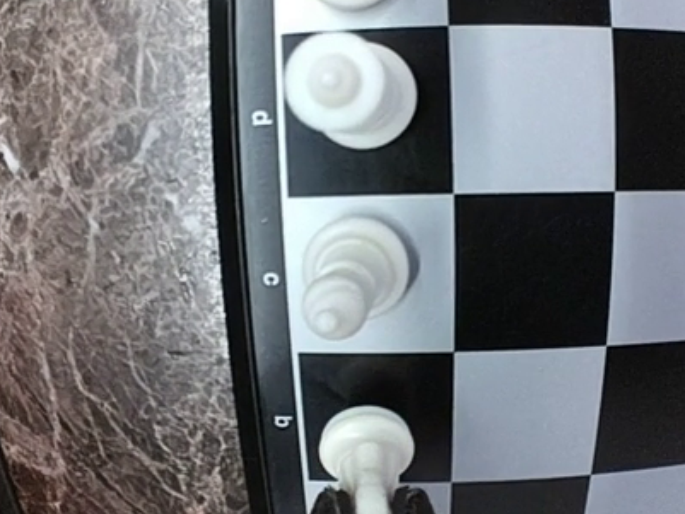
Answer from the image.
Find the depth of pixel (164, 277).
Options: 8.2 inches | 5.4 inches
5.4 inches
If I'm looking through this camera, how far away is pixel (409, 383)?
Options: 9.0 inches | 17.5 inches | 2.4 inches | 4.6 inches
4.6 inches
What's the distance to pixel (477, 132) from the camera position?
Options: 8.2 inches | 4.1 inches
4.1 inches
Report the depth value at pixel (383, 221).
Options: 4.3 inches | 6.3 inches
4.3 inches
